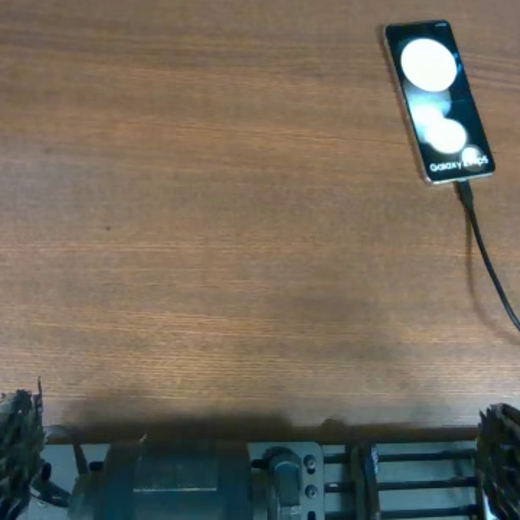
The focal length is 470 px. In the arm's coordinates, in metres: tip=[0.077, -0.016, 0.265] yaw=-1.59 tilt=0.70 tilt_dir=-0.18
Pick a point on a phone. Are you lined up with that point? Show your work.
Phone: at (452, 153)
Where the gripper would land if lowered vertically: (219, 385)
Offset right in the image ≈ 0.208 m
Offset up in the image ≈ 0.209 m
Image right, in the arm's axes = (cos(yaw), sin(yaw)) = (cos(-1.59), sin(-1.59)) = (-0.019, -1.000)
Image up, in the arm's axes = (-sin(yaw), cos(yaw)) = (1.000, -0.019)
Move = offset right × image right + offset up × image up = 0.208 × (-0.019, -1.000) + 0.209 × (1.000, -0.019) = (0.205, -0.212) m
Goal = tip + move = (0.077, -0.016) + (0.205, -0.212) = (0.282, -0.228) m
Distance to move = √(0.205² + (-0.212)²) = 0.295 m
Lined up (within 0.02 m)? 0.295 ≥ 0.02, so no
